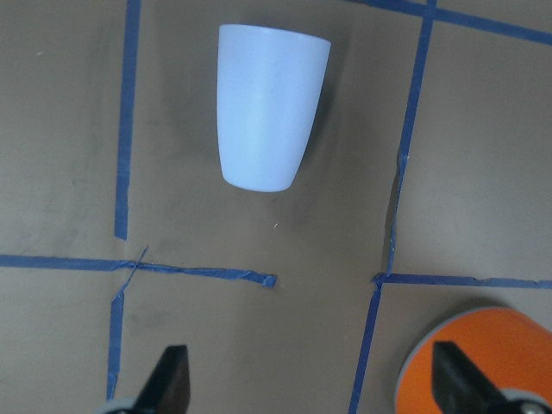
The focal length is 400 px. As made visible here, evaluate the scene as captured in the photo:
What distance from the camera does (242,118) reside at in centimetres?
26.8

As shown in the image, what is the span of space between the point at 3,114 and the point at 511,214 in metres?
0.45

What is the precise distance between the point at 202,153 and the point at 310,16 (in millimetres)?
141

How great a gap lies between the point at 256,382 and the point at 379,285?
151mm

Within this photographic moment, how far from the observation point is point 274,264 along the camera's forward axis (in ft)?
1.19

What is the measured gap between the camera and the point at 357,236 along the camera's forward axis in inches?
14.67

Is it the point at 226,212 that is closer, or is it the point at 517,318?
the point at 226,212

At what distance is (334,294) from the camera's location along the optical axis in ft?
1.25

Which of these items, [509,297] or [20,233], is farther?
[509,297]

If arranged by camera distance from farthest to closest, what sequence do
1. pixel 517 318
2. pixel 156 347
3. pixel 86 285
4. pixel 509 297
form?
pixel 509 297, pixel 517 318, pixel 156 347, pixel 86 285

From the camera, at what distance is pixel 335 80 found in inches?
13.24

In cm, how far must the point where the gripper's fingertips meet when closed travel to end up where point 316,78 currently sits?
18.5

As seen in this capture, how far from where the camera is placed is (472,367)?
123mm

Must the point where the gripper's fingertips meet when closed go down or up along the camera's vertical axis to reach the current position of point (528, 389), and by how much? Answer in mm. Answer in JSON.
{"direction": "down", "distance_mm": 77}

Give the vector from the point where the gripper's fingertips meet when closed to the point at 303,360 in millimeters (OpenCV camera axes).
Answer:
(13, 91, 231)

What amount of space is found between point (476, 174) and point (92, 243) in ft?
1.15

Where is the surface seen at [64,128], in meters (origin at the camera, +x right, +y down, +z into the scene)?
(-0.162, -0.060, 0.303)

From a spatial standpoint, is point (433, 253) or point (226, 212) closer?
point (226, 212)

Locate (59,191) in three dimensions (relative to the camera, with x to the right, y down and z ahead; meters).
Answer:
(-0.170, -0.014, 0.312)

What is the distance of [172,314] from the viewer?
1.160 feet

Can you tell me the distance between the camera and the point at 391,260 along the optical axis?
38.4 cm

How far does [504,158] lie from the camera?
38.5 cm

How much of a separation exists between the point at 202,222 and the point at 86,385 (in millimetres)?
179

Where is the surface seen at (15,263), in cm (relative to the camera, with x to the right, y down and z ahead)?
(-20.8, 4.4, 31.8)

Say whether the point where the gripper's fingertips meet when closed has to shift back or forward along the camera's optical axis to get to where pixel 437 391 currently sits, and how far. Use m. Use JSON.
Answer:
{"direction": "back", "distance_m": 0.019}

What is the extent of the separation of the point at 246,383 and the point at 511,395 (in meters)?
0.23

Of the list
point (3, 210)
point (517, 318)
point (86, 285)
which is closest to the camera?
point (3, 210)
